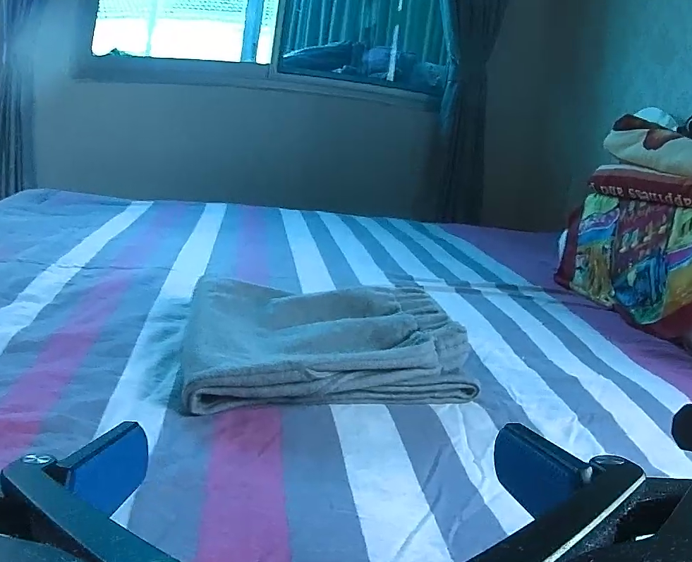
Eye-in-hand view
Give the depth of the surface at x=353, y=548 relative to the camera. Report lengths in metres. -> About 0.307 metres.
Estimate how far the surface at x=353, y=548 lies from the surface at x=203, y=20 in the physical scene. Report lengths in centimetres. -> Around 231.7 centimetres.
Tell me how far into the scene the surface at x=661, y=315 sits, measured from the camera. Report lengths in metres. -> Maybe 0.831 metres.
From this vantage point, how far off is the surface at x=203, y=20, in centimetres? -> About 209.4 centimetres.
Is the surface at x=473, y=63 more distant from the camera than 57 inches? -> yes
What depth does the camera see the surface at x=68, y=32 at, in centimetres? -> Estimated at 173.5 centimetres.
